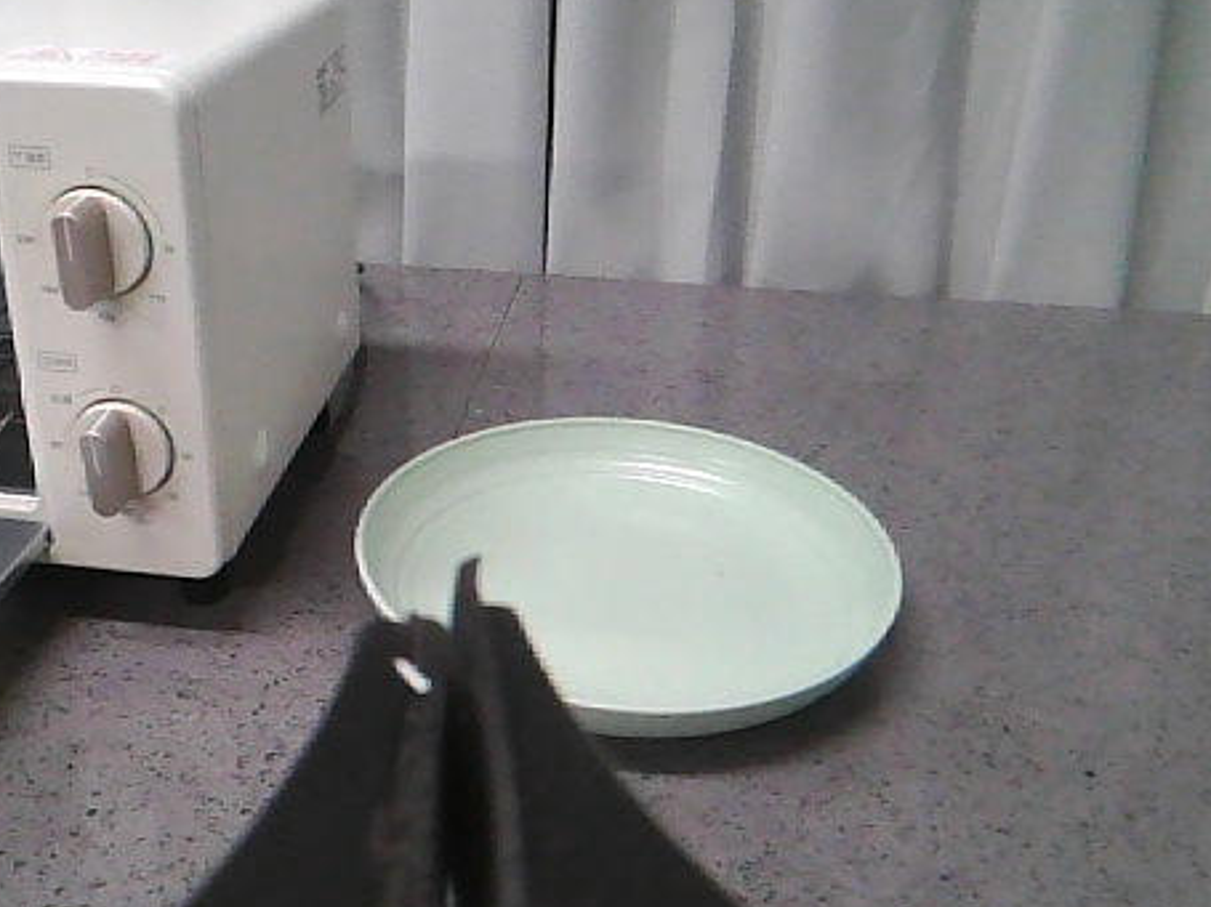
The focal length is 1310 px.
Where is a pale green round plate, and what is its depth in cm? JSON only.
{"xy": [695, 586], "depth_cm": 49.4}
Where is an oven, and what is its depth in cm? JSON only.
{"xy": [62, 195], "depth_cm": 40.9}
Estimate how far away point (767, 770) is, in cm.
41.4
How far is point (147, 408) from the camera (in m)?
0.43
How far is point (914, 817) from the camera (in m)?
0.39
